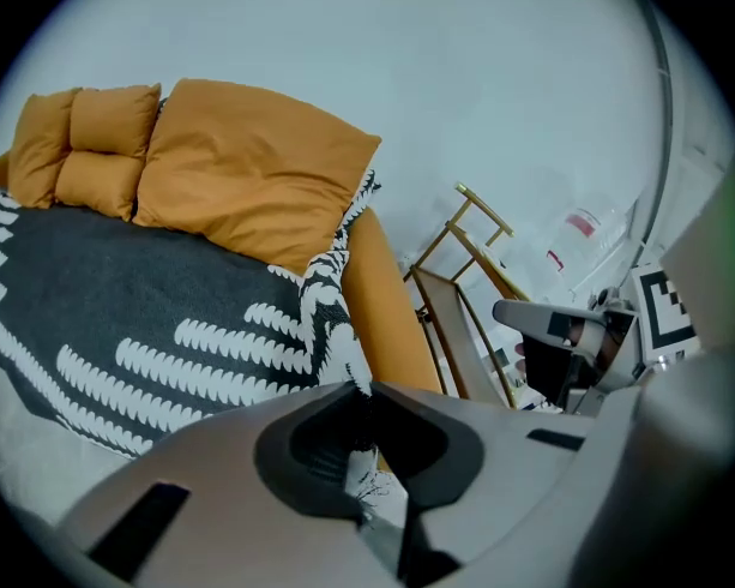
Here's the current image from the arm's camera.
- I need to know if the spot at [331, 192] is closer than 200 mm to the camera.
- no
- The spot at [385, 277] is how far from the camera?
- 343 mm
- What is the depth value of the spot at [375, 329]?
- 274 mm
